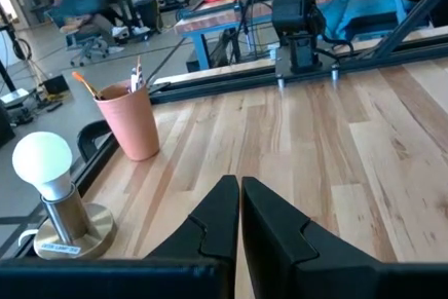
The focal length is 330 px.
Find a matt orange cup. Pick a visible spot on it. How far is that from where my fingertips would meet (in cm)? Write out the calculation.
Where the fingertips would meet: at (240, 197), depth: about 11.0 cm
Matt orange cup: at (126, 109), depth: about 51.3 cm
Forward = object depth - fingertip depth = 51.3 - 11.0 = 40.3 cm
Right of the fingertips: about -13.7 cm
Down from the fingertips: about -6.5 cm
Straight-line distance = sqrt(forward^2 + right^2 + down^2) = sqrt(40.3^2 + (-13.7)^2 + (-6.5)^2) = 43.1 cm
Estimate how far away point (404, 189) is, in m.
0.368
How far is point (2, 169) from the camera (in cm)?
274.3
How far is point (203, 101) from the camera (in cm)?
73.2
